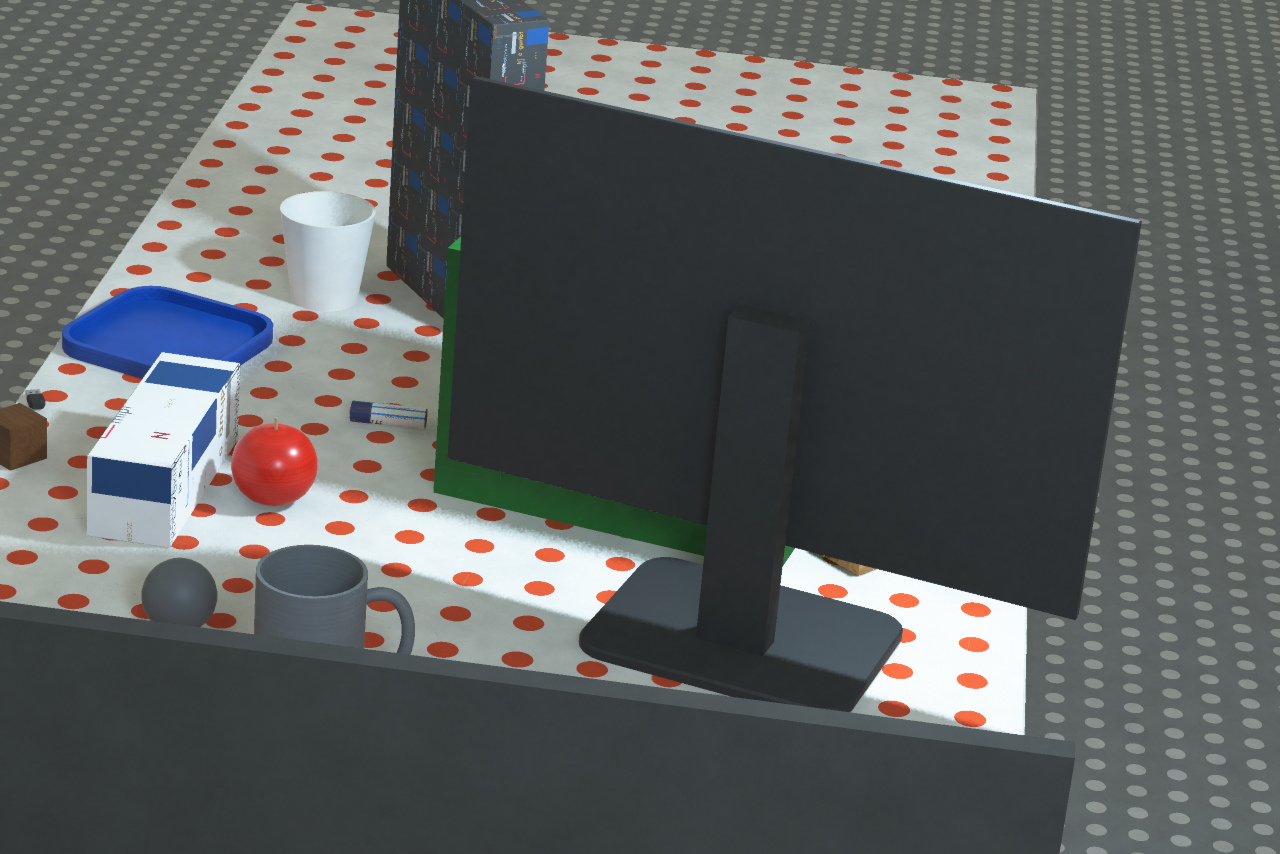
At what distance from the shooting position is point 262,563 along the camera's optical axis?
2297mm

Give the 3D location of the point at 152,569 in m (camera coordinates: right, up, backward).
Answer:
(-0.366, -0.107, -2.414)

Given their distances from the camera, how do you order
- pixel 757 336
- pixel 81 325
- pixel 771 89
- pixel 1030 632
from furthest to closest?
pixel 1030 632
pixel 771 89
pixel 81 325
pixel 757 336

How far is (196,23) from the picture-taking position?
6189mm

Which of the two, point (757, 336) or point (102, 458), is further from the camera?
point (102, 458)

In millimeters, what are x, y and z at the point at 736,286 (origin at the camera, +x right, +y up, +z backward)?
(71, 103, -2363)

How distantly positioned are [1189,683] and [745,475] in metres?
1.93

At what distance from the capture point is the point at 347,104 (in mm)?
3470

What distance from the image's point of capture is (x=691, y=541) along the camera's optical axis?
102.47 inches

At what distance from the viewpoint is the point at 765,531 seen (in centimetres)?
240.2

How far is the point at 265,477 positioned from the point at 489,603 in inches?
8.75

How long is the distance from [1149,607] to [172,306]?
1841 mm

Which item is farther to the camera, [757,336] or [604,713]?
[757,336]

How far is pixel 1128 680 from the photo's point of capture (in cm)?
418.3

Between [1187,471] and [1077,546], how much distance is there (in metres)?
2.47

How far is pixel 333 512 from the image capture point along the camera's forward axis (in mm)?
2620

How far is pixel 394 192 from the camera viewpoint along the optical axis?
3.04 m
